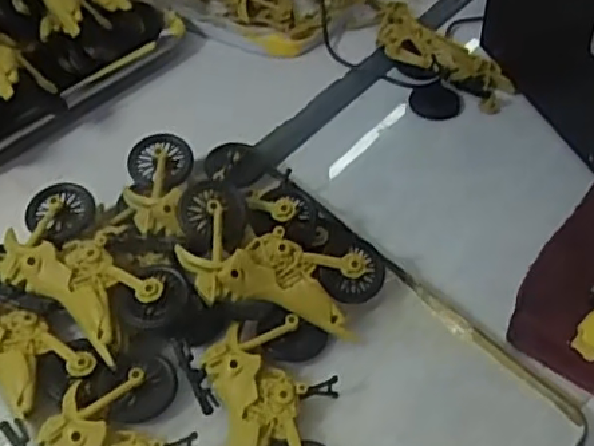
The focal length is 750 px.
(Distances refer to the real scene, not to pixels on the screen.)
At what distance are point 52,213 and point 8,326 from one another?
68 mm

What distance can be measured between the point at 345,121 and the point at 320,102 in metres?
0.031

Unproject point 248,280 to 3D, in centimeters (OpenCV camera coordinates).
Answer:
(-2.6, 3.1, 41.3)

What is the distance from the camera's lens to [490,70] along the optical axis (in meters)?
0.589

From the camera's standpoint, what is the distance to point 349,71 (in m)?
0.609

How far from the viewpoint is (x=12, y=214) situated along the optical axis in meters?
0.518

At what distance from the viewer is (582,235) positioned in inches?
18.61

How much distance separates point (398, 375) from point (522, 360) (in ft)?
0.235

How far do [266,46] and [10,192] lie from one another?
0.233 metres

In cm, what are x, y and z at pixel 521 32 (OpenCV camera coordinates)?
(17.8, -15.1, 58.2)

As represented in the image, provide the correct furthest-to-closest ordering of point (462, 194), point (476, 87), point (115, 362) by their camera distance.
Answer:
point (476, 87), point (462, 194), point (115, 362)

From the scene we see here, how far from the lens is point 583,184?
0.511 m

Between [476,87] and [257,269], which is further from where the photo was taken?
[476,87]

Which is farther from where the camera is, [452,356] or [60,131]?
[60,131]

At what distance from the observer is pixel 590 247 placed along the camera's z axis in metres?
0.466

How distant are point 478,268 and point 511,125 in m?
0.156

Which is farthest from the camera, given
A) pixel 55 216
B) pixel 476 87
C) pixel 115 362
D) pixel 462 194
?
pixel 476 87

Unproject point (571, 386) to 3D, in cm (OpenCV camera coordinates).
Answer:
(15.2, 9.1, 40.4)

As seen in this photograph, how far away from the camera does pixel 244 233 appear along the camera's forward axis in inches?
17.38

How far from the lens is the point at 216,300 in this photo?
413 millimetres

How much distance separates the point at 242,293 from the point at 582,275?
0.206 metres

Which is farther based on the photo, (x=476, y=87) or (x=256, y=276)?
(x=476, y=87)

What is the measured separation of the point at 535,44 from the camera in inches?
22.96
